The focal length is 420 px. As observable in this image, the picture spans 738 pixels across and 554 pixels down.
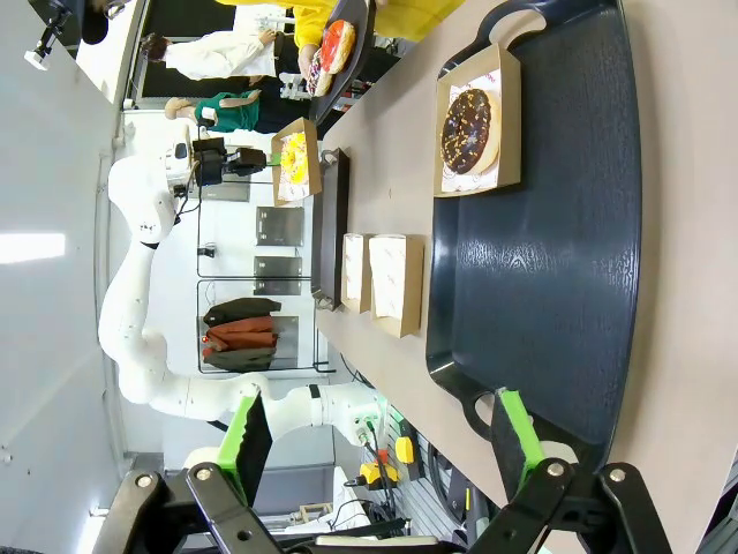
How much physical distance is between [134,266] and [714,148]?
2.962 ft

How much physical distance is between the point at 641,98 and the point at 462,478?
2.230 ft

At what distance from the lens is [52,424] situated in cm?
238.0

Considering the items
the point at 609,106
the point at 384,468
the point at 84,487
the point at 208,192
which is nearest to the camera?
the point at 609,106

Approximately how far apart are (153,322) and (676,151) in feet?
15.184

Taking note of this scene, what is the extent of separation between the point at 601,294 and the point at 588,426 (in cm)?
10.5

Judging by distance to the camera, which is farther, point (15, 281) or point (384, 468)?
point (15, 281)

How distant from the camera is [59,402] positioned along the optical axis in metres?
2.568

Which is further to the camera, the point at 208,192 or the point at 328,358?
the point at 328,358

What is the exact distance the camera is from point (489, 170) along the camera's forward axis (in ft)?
1.251

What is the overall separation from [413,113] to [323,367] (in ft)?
14.084

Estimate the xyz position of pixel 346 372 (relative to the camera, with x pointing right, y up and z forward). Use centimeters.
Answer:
(-23.0, -83.3, 401.6)

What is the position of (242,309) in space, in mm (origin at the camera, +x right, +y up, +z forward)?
(-1326, -241, 4212)

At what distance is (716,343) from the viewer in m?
0.189

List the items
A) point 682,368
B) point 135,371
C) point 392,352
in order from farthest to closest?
point 135,371, point 392,352, point 682,368

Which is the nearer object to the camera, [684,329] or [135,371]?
[684,329]

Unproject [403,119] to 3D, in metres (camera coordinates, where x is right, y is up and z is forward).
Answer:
(0.054, 0.274, 0.647)

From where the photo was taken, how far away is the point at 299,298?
456.8 centimetres

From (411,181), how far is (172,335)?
4.194 m

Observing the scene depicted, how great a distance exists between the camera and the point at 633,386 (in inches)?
9.88

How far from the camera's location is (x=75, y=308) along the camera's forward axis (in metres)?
3.052

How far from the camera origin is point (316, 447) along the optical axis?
15.288 feet

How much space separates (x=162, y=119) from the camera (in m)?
4.022
